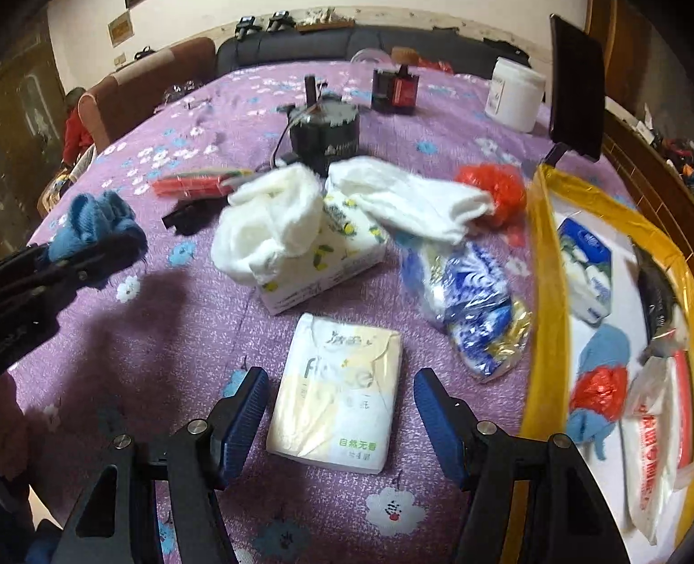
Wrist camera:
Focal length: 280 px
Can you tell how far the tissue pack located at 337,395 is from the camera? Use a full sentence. The camera sees the tissue pack located at 337,395 at a depth of 10.2 cm.
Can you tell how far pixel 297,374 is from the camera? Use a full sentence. The camera sees pixel 297,374 at a depth of 10.8 cm.
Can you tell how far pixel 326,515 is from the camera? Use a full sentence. The camera sees pixel 326,515 at a depth of 8.4 cm.
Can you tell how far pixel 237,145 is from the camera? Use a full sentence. The camera sees pixel 237,145 at a depth of 25.8 cm.
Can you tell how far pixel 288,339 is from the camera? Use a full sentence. The camera sees pixel 288,339 at a depth of 13.5 cm.
